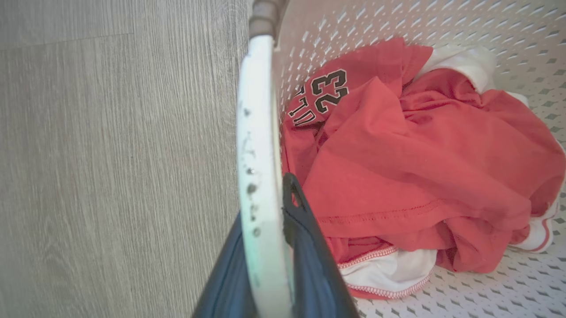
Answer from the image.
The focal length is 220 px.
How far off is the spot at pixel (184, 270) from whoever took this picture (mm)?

233 millimeters or so.

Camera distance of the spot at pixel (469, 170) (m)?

Approximately 0.141 meters.

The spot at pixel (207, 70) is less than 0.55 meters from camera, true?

yep

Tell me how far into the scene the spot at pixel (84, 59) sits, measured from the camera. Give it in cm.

It's about 23.4 centimeters away.

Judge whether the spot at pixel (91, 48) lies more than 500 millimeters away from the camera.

nope

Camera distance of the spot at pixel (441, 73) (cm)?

About 18.7 centimeters.

